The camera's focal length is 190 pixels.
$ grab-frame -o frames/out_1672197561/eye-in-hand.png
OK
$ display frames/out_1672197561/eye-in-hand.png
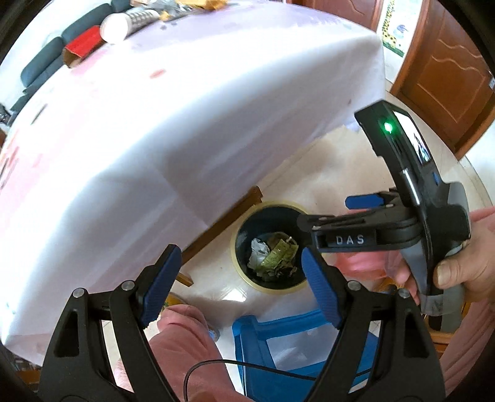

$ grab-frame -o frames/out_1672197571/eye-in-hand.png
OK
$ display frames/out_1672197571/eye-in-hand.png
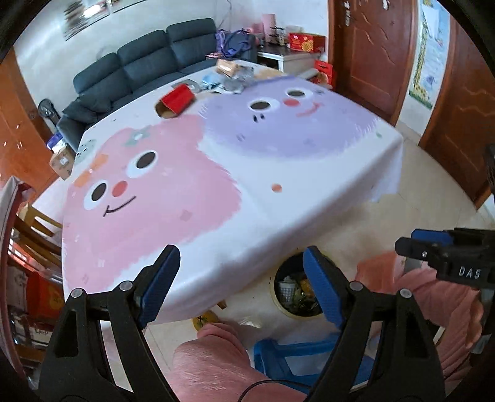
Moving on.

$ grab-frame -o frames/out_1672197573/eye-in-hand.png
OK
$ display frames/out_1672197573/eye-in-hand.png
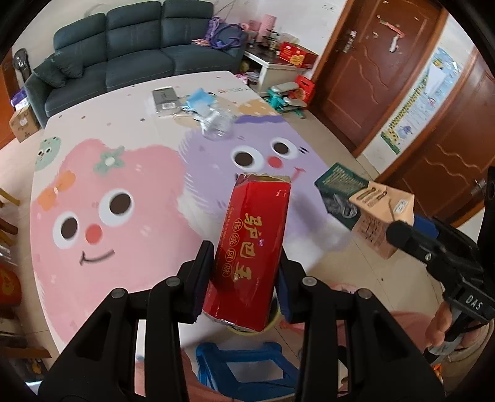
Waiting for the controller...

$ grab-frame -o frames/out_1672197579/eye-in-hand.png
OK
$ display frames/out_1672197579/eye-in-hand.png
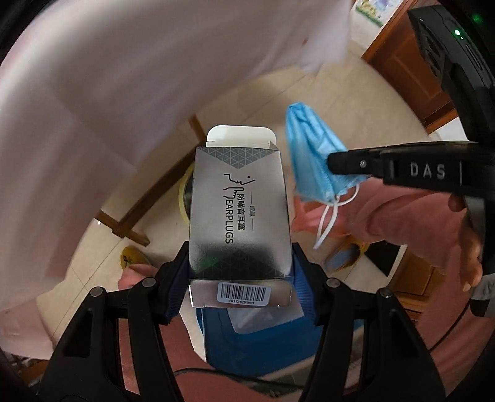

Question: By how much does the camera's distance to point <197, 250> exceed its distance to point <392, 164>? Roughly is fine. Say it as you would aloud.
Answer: three centimetres

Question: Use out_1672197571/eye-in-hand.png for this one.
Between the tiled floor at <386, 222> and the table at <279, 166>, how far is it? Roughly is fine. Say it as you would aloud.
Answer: ninety-eight centimetres

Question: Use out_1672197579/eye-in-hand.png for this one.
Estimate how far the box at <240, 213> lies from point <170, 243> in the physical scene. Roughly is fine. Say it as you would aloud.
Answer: sixty-four centimetres

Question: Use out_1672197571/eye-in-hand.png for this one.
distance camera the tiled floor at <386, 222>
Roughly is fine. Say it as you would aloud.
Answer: eighty-five centimetres

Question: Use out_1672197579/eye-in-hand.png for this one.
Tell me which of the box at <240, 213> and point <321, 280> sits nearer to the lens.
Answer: point <321, 280>

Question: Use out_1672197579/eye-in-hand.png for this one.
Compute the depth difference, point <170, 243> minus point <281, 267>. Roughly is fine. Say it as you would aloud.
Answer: fifty-seven centimetres

